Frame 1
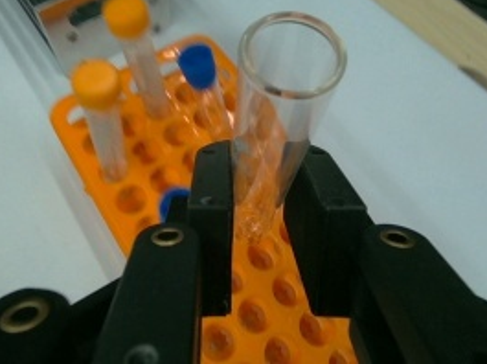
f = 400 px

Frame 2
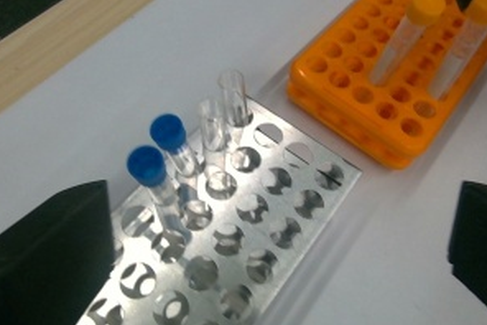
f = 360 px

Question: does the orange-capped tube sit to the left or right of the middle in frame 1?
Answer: Left.

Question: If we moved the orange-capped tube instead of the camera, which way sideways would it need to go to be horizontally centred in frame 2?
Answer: Left.

